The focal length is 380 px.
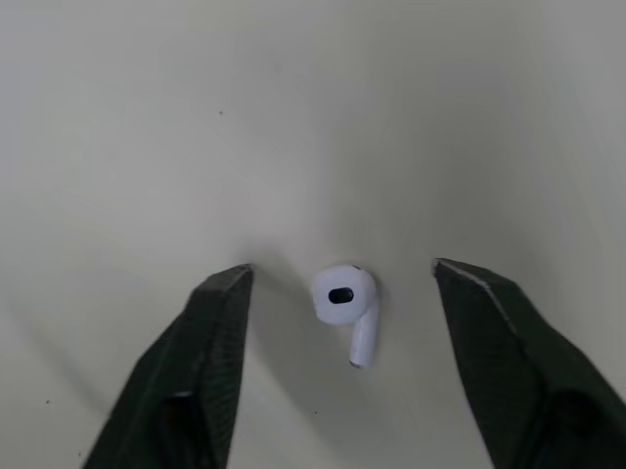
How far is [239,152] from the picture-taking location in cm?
9.5

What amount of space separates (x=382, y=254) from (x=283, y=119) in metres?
0.044

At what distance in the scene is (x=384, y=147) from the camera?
95mm

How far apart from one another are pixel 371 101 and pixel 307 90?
1.6 centimetres

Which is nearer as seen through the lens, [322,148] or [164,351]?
[164,351]

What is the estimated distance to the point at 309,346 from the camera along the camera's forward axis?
10.8cm

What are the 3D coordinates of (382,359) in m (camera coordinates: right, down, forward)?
(0.020, 0.036, 0.109)

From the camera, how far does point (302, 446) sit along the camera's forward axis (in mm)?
114

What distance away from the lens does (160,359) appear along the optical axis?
2.56 inches

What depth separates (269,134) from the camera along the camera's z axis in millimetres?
94

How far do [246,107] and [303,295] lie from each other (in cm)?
5.1

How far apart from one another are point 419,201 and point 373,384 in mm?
55

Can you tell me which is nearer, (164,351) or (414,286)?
(164,351)

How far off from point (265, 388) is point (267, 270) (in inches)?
1.42

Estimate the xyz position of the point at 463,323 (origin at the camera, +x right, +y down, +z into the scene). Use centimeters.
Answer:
(3.4, 2.0, 8.5)

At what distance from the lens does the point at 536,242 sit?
0.328 feet

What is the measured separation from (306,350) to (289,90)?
7.0 cm

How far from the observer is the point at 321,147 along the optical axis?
9.5 cm

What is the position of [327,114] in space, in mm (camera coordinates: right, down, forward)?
(3, -30, 93)

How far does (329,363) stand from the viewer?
0.109 meters
